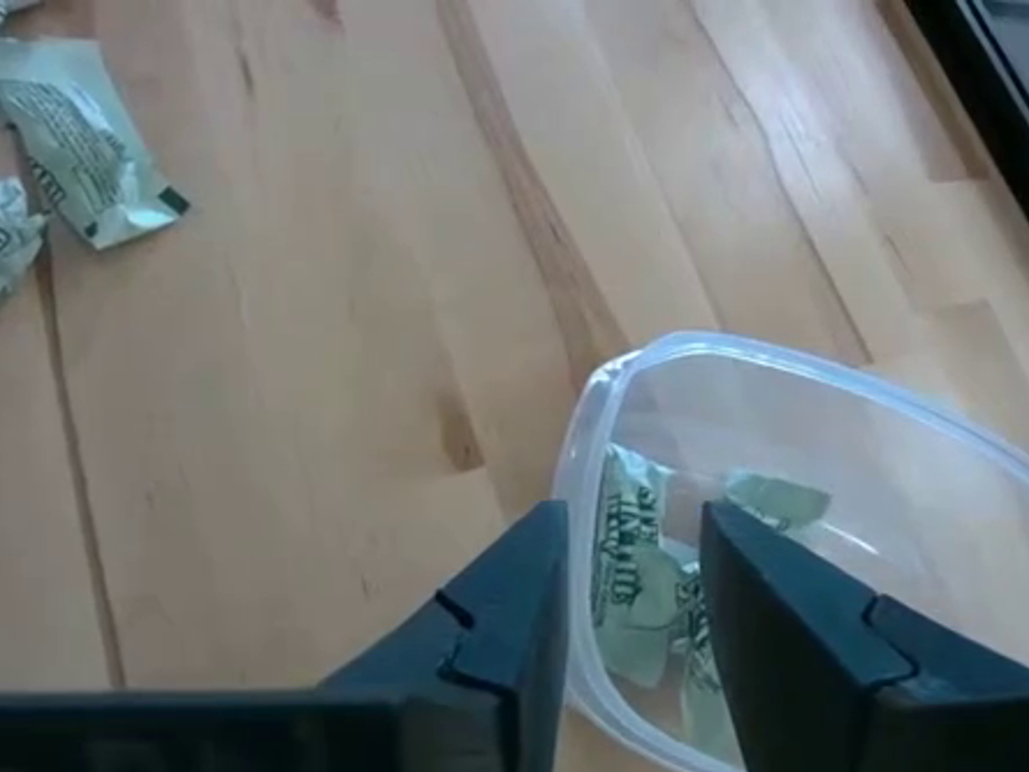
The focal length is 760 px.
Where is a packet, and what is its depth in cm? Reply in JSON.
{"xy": [107, 188], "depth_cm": 17.3}
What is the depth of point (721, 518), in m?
0.100
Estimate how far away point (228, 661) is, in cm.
15.3
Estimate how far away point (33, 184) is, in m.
0.174
